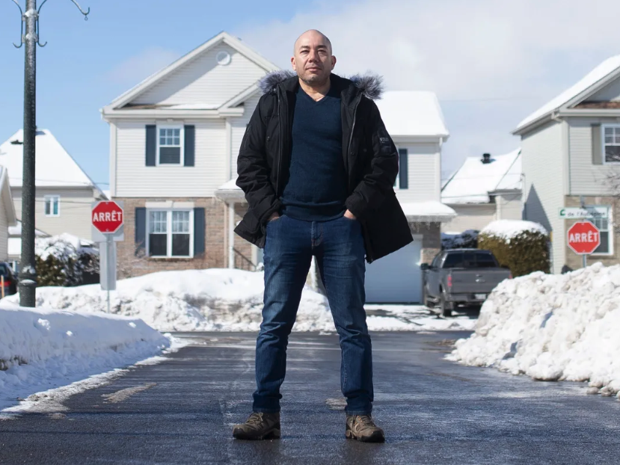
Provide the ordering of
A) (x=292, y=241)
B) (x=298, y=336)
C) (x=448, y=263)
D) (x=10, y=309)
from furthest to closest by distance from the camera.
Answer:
(x=448, y=263) → (x=298, y=336) → (x=10, y=309) → (x=292, y=241)

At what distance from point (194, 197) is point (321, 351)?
63.1 feet

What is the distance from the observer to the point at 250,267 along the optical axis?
30988 mm

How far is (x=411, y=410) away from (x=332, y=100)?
2.17m

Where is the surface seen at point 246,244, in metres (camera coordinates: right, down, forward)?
(-2.17, 0.40, 31.63)

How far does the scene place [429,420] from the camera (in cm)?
530

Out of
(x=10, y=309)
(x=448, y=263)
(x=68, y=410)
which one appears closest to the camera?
(x=68, y=410)

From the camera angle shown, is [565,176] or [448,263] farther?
[565,176]

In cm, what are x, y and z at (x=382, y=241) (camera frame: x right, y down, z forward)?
(37, 4, 472)

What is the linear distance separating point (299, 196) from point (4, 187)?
40.1 metres

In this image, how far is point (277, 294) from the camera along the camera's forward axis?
4606 millimetres

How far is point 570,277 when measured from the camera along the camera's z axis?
11768 mm

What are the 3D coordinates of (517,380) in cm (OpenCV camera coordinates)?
(195, 139, 866)

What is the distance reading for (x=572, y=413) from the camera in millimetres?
5775

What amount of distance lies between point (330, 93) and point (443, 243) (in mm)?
29854

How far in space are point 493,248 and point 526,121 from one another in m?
8.48

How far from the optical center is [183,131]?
31.9m

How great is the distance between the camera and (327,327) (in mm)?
21577

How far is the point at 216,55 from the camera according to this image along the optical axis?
108ft

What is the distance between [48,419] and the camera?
524 cm

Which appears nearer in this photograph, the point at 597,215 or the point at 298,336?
the point at 298,336

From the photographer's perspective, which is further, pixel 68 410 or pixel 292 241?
pixel 68 410

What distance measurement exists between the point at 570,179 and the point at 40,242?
18351 mm
